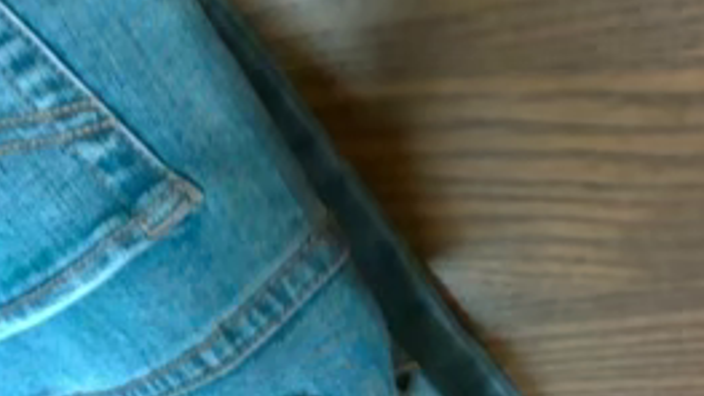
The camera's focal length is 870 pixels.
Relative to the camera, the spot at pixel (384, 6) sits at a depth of 10in.
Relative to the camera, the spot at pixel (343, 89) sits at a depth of 10in.
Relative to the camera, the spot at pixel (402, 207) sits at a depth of 11in.
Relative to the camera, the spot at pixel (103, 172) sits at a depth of 9in.
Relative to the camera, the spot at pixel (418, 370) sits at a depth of 11in.
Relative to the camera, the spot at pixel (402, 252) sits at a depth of 11in.
